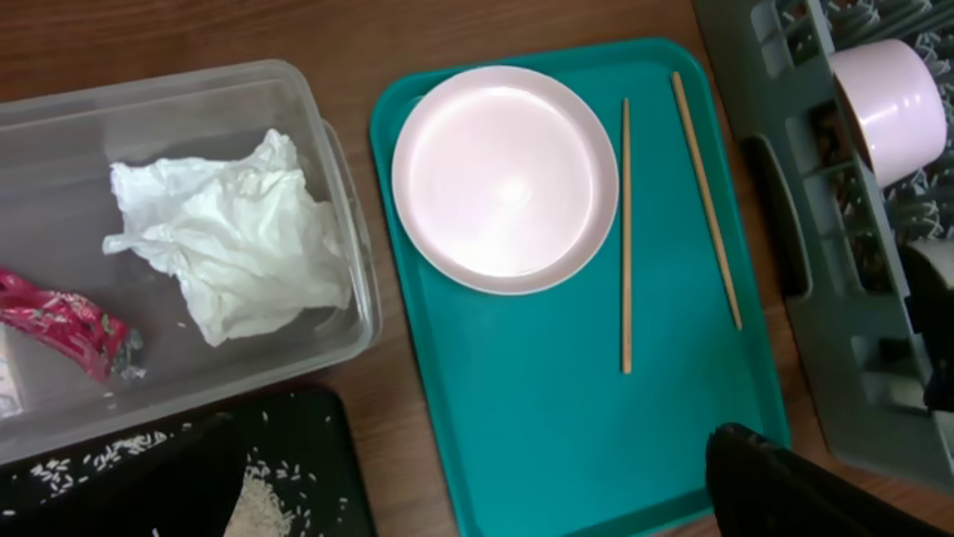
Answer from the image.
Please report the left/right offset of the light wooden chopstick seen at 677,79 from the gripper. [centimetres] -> right by 18.3 centimetres
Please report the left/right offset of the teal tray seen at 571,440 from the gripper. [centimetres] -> right by 7.9 centimetres
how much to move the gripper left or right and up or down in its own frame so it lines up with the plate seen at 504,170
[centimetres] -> right by 2.2 centimetres, then down by 3.3 centimetres
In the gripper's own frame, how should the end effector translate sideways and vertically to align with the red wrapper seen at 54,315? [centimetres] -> left by 28.6 centimetres, then down by 9.8 centimetres
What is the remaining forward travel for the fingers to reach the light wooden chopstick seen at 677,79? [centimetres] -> around 40.4 centimetres
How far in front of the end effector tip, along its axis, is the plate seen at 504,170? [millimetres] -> around 333 millimetres
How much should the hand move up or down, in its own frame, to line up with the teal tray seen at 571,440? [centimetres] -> down by 23.7 centimetres
